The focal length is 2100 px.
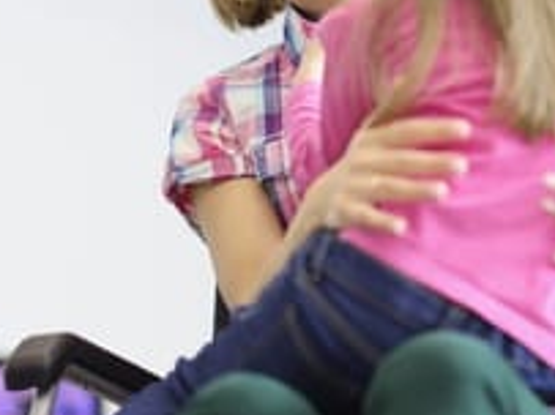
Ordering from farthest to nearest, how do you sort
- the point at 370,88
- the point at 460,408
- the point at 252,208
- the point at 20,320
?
the point at 20,320 → the point at 252,208 → the point at 370,88 → the point at 460,408

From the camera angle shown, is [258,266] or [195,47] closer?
[258,266]

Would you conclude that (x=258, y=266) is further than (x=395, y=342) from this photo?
Yes

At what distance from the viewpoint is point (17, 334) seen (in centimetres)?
392

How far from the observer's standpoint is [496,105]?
1448mm

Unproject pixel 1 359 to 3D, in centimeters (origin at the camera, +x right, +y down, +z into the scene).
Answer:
(-45, 25, 348)

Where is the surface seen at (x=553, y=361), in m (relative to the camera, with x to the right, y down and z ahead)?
(0.19, 0.11, 1.44)

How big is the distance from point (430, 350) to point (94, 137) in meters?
2.85

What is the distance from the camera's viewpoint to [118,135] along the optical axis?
415 cm

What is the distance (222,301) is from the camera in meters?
1.84

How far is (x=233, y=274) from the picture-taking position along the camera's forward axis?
70.9 inches

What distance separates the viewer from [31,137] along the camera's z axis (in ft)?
13.2

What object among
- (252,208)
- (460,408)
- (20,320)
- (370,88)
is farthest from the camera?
(20,320)

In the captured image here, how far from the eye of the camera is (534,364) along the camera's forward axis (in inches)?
56.8

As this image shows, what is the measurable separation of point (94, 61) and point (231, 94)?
223 centimetres

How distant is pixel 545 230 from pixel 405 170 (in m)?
0.11

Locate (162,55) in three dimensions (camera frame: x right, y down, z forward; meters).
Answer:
(-0.23, -0.31, 4.23)

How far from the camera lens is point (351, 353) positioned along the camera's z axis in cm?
142

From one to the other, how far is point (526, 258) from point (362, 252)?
4.4 inches

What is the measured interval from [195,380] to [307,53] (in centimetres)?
31

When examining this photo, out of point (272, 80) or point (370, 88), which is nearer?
point (370, 88)

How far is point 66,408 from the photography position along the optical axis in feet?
11.7

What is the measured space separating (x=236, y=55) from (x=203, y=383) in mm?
2817
